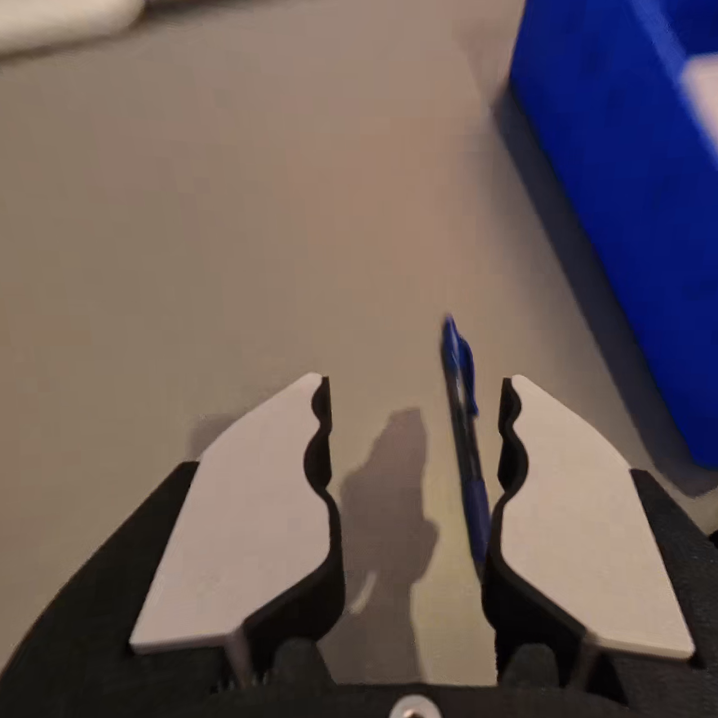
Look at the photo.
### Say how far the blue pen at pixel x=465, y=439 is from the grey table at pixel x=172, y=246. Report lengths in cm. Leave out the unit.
18.5

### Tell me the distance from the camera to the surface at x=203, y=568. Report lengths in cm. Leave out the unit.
7.1

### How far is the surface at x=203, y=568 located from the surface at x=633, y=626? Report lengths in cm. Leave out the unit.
6.4

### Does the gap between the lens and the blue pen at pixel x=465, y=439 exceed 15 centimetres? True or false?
true

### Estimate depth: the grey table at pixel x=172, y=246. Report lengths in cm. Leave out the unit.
26.3

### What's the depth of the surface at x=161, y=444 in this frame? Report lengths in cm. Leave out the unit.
23.4

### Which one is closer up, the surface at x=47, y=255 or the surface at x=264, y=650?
surface at x=264, y=650

